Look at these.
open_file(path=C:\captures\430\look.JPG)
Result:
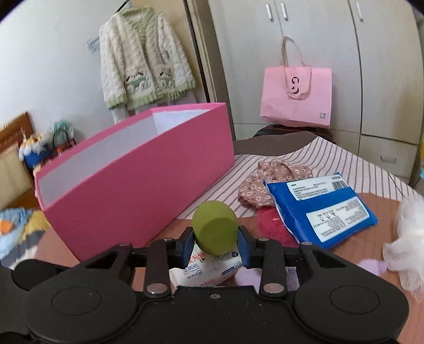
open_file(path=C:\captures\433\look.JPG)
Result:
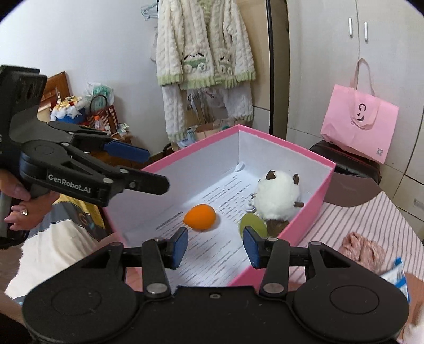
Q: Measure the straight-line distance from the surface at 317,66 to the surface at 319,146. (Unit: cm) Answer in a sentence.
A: It's about 39.0 centimetres.
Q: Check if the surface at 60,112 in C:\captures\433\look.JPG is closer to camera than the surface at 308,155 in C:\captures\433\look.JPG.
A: no
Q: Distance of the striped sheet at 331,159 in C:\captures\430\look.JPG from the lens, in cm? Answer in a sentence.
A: The depth is 33.2 centimetres.
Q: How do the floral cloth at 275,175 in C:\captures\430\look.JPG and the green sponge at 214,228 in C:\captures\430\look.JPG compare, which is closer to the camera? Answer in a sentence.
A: The green sponge is nearer the lens.
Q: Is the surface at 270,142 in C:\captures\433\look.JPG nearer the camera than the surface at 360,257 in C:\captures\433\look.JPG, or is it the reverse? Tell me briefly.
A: The surface at 360,257 in C:\captures\433\look.JPG, it seems.
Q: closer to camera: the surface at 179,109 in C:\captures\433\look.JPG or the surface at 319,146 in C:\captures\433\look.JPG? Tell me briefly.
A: The surface at 319,146 in C:\captures\433\look.JPG, it seems.
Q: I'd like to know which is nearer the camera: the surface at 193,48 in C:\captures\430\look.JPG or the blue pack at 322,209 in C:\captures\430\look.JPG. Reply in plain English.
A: The blue pack at 322,209 in C:\captures\430\look.JPG, by the look of it.
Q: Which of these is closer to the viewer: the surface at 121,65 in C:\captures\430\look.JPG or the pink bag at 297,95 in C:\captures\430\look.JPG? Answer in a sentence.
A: That's the pink bag at 297,95 in C:\captures\430\look.JPG.
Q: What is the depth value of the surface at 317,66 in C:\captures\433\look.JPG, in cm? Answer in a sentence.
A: It's about 70.5 centimetres away.
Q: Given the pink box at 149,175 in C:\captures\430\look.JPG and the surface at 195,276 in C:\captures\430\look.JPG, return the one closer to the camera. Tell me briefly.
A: Should be the surface at 195,276 in C:\captures\430\look.JPG.
